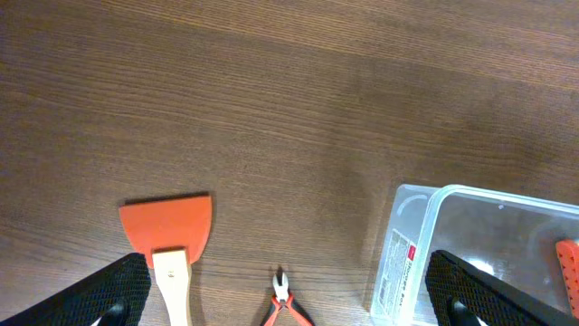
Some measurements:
Relative to my fingers, the wooden handle at 172,265 is on my left.
Compared with the jaws, the container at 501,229 is off to the right.
With respect to the fingers, the white label is located on the right.
